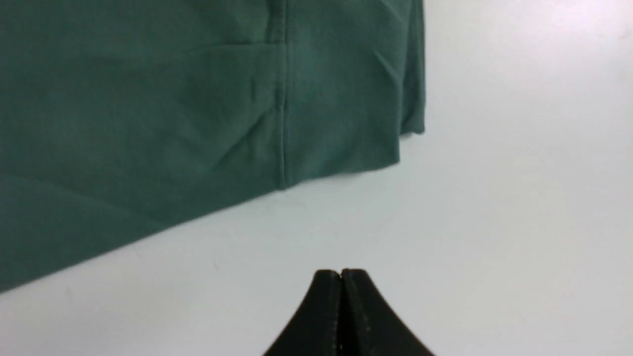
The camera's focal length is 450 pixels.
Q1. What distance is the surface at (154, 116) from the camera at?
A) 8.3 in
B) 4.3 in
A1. A

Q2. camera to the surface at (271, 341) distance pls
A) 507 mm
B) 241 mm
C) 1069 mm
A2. B

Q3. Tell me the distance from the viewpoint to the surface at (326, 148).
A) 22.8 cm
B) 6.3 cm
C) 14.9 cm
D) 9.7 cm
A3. A

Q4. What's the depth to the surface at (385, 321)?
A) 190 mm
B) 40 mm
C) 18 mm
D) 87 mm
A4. D

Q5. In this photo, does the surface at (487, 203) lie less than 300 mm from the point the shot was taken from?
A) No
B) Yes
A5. B

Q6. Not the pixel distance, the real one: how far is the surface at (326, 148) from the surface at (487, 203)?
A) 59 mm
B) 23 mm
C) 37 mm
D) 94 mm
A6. D

